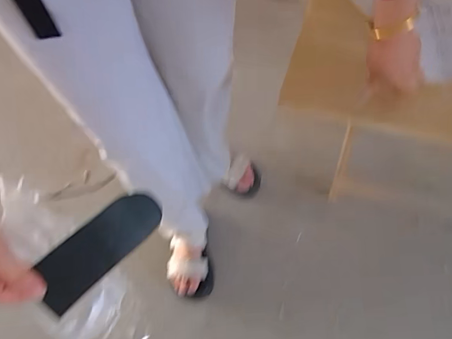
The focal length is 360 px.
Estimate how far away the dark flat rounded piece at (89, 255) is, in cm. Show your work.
Edges: (42, 302), (154, 200)
Actual size ≈ 18.0 cm
Size in the image = √((154 − 42)² + (302 − 200)²) = 151 px
Depth = focal length × actual size / size in the image = 360 × 18.0 / 151 = 42.9 cm
